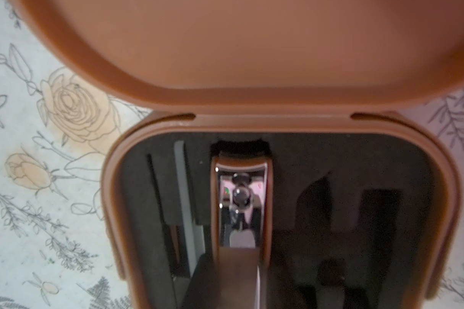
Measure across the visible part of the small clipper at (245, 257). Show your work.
Actual span ≈ 1.9 cm
Edge pixels: (213, 257), (269, 257)
Span in pixels = 269 - 213 = 56 px
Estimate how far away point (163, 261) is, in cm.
9.8
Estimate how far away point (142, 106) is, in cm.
7.7
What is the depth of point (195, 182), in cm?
8.7
